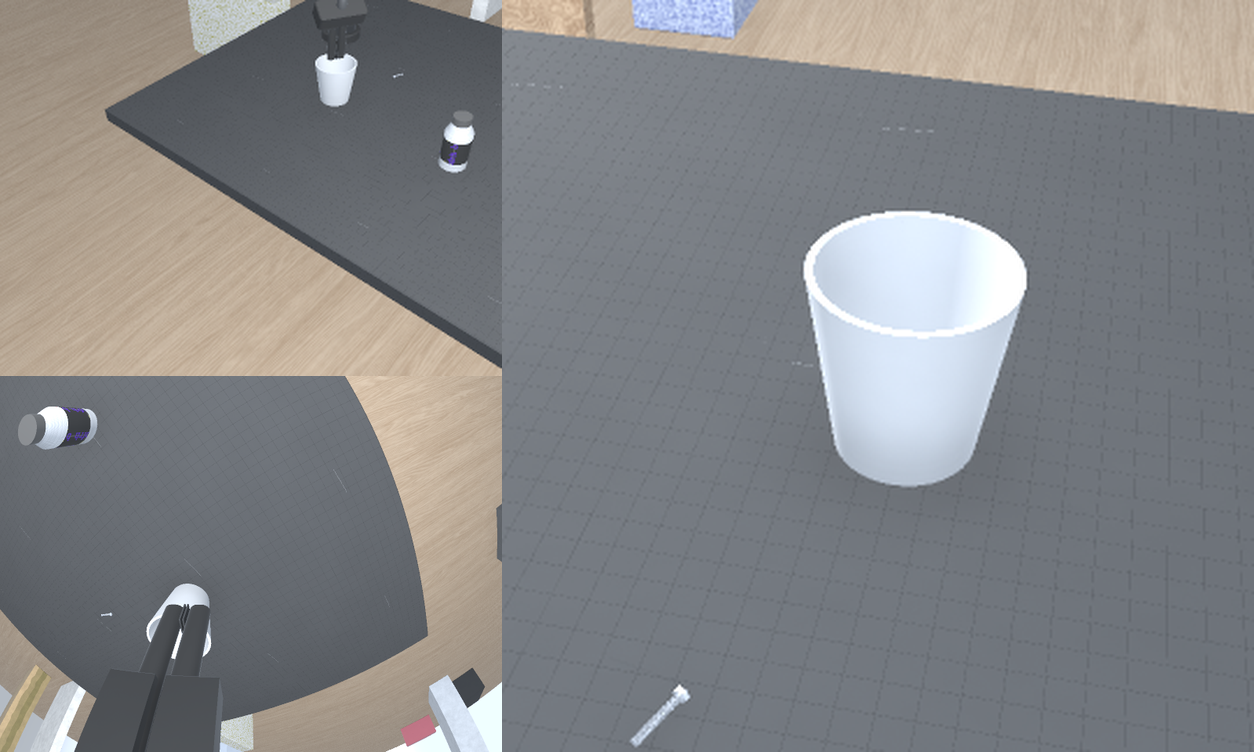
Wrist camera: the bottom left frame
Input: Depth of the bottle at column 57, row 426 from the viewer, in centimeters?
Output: 15.7 centimeters
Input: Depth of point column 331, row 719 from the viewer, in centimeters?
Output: 186.0 centimeters
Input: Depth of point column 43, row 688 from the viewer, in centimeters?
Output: 150.3 centimeters
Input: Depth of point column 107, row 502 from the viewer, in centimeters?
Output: 26.8 centimeters
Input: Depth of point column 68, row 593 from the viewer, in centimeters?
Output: 33.5 centimeters
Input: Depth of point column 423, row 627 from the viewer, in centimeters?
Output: 38.3 centimeters
